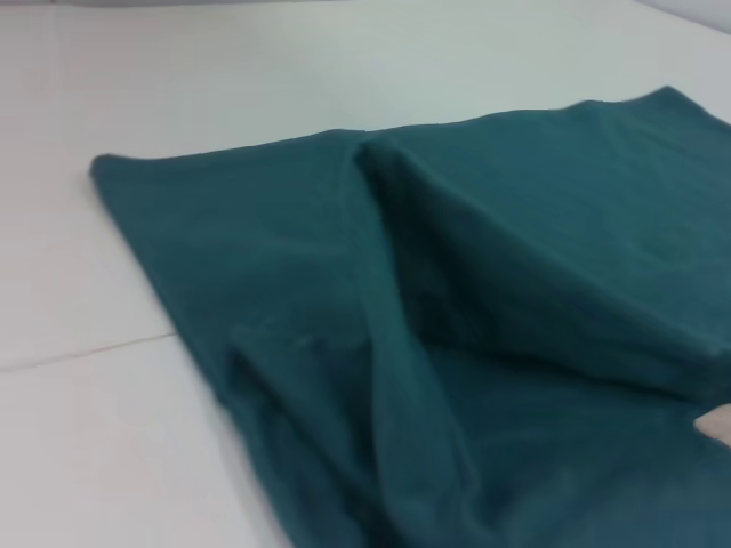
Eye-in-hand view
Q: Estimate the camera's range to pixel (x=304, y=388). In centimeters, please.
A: 28.8 centimeters
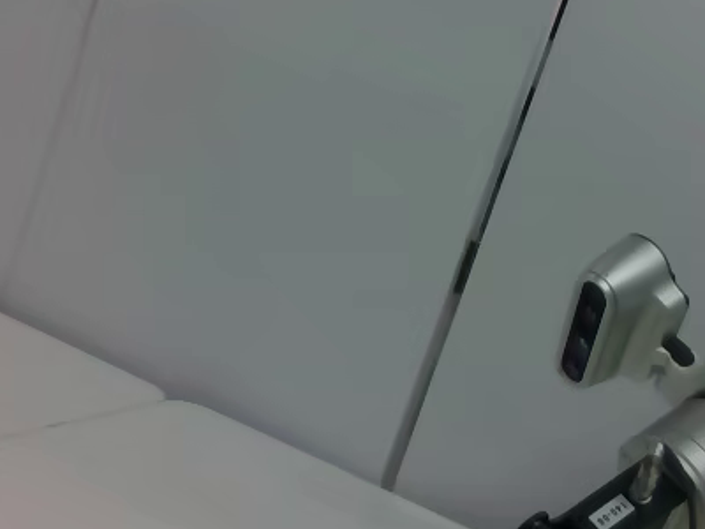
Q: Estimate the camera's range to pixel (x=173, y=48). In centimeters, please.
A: 87.8 centimeters
